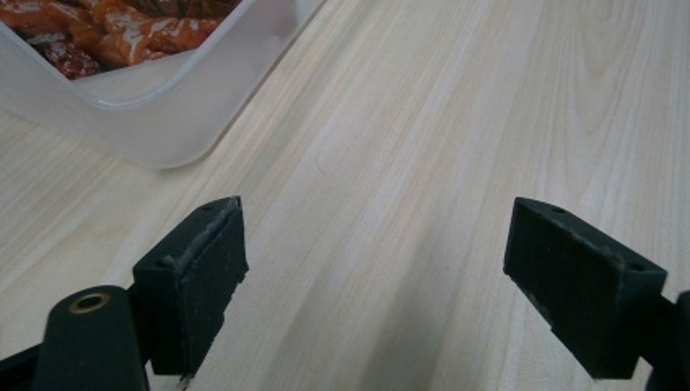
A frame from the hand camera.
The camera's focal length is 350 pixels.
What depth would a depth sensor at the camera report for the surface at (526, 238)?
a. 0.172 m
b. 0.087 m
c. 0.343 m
b. 0.087 m
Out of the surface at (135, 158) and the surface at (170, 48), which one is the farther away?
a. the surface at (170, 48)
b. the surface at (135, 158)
a. the surface at (170, 48)
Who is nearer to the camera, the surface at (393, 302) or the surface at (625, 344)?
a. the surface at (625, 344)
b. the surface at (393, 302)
a. the surface at (625, 344)
